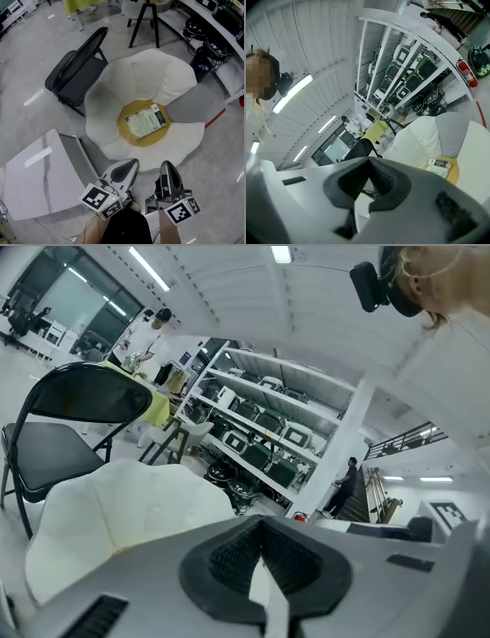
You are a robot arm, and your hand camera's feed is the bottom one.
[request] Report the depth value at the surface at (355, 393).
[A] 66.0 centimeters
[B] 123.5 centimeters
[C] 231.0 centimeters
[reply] [B] 123.5 centimeters
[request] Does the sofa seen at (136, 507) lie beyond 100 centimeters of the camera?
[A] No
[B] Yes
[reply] [A] No
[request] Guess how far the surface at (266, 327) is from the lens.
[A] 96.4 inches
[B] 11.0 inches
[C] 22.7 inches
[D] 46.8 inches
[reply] [A] 96.4 inches
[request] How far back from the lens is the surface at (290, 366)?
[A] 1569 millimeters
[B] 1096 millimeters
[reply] [A] 1569 millimeters
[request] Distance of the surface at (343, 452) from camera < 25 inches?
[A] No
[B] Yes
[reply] [A] No
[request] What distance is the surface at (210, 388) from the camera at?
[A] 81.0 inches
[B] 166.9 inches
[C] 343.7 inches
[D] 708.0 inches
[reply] [A] 81.0 inches
